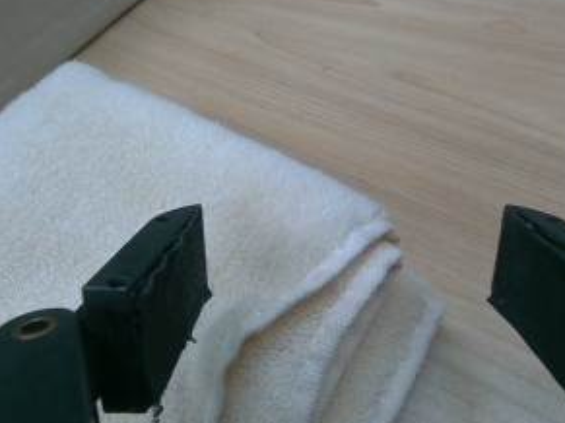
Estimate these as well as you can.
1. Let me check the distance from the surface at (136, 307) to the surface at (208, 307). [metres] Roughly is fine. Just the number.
0.05
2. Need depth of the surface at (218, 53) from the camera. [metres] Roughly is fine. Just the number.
0.25
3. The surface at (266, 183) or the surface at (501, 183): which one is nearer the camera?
surface at (266, 183)
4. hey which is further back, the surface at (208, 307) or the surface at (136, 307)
surface at (208, 307)
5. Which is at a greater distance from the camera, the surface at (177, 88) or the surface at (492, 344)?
surface at (177, 88)
